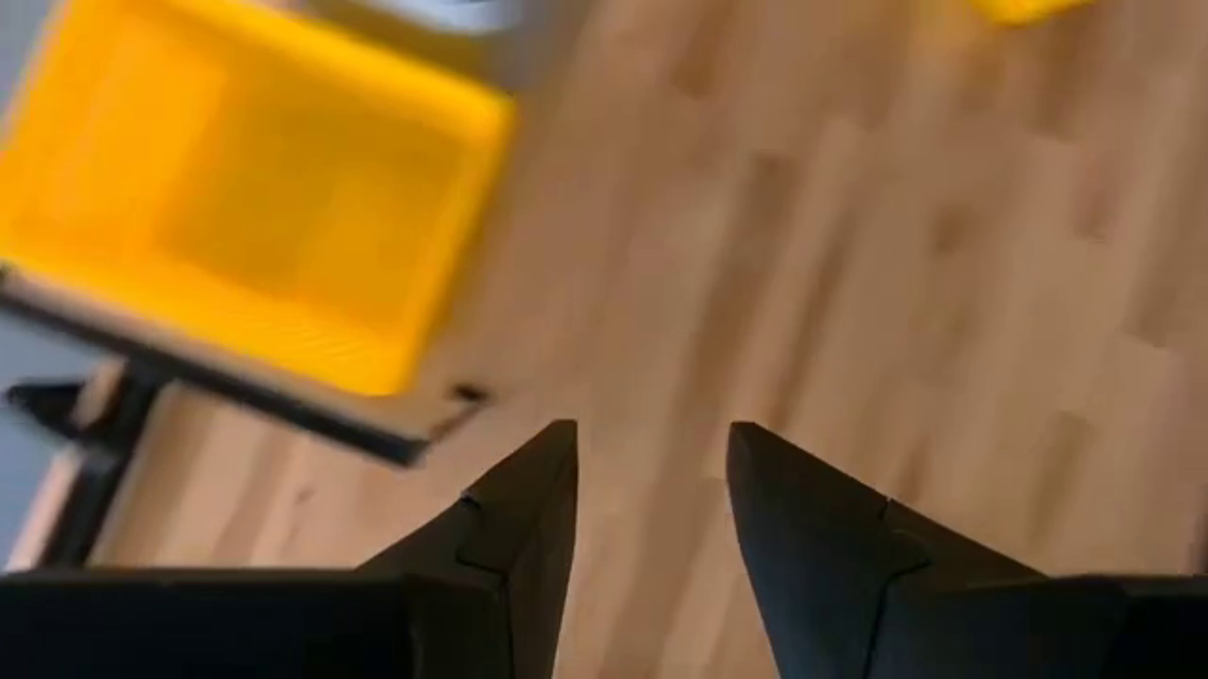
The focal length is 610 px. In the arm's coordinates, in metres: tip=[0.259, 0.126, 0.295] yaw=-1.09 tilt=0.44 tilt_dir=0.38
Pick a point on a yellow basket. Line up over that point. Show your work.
Yellow basket: at (250, 163)
Going straight down, the gripper lands at: (604, 412)
Offset right in the image ≈ -0.161 m
Offset up in the image ≈ 0.113 m
Image right, in the arm's axes = (cos(yaw), sin(yaw)) = (cos(-1.09), sin(-1.09)) = (0.462, -0.887)
Image up, in the arm's axes = (-sin(yaw), cos(yaw)) = (0.887, 0.462)
Move = offset right × image right + offset up × image up = -0.161 × (0.462, -0.887) + 0.113 × (0.887, 0.462) = (0.026, 0.195) m
New position = tip + move = (0.259, 0.126) + (0.026, 0.195) = (0.285, 0.321) m
Distance to move = √(0.026² + 0.195²) = 0.197 m
Lined up before moving (within 0.02 m)? 0.197 ≥ 0.02, so no
